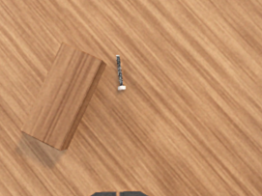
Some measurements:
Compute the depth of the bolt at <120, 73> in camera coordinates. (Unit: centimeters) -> I'd estimate 28.9 cm.
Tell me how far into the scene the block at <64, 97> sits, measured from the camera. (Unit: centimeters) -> Somewhere near 27.2 cm.
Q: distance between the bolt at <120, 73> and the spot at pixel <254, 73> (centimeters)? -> ~9.5 cm
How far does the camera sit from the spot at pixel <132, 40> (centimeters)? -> 29.4 cm from the camera.
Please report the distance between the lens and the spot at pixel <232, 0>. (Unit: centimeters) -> Roughly 28.9 cm from the viewpoint.
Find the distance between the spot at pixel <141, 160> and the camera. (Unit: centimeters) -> The camera is 28.8 cm from the spot at pixel <141, 160>.
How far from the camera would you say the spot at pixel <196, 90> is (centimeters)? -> About 28.8 cm from the camera.
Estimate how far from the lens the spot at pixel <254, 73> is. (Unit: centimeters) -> Somewhere near 28.5 cm.
